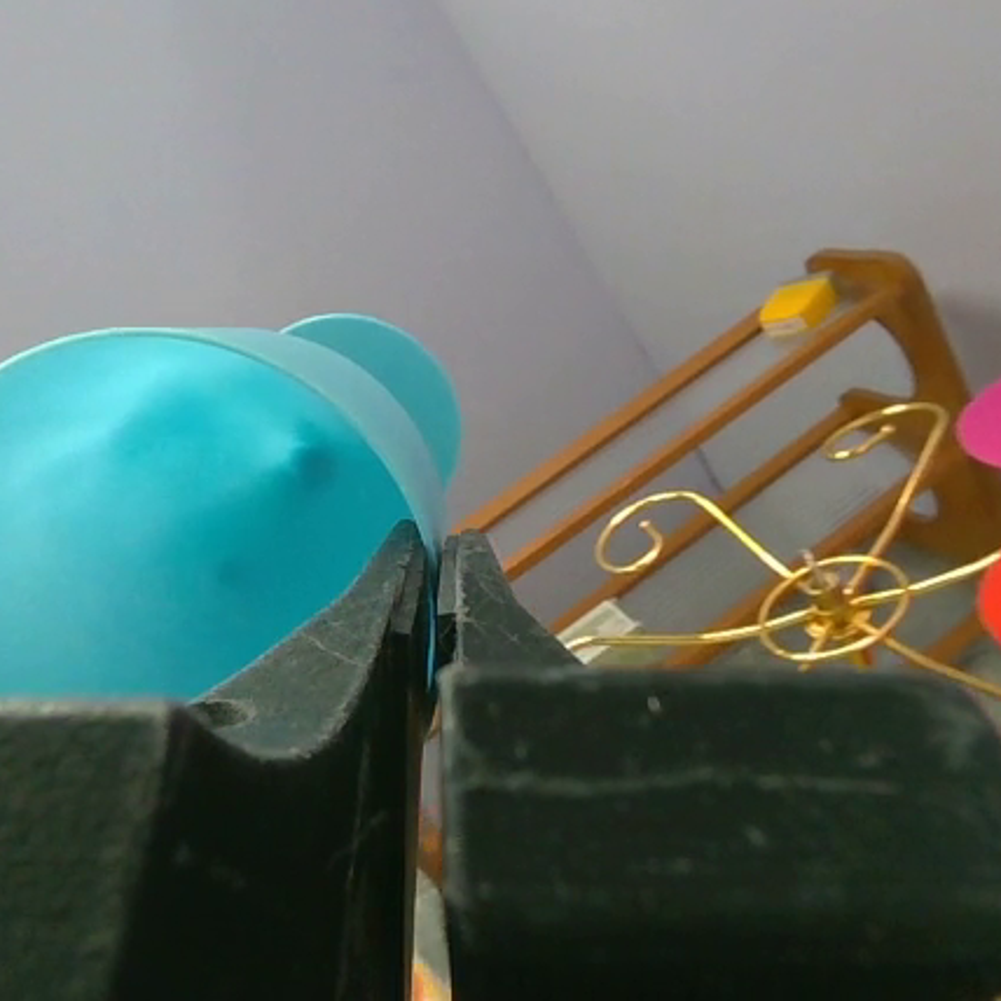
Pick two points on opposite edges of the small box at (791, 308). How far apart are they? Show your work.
Real span ≈ 5.3 cm
Edge pixels: (761, 319), (836, 294)
Apparent span = √((836 − 761)² + (319 − 294)²) = 79 px
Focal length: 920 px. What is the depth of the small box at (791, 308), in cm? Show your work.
Depth = focal length × real span ÷ apparent span = 920 × 5.3 ÷ 79 = 61.7 cm
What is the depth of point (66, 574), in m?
0.16
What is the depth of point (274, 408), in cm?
17.4
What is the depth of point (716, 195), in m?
0.79
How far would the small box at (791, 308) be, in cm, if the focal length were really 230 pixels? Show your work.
Depth = focal length × real span ÷ apparent span = 230 × 5.3 ÷ 79 = 15.4 cm
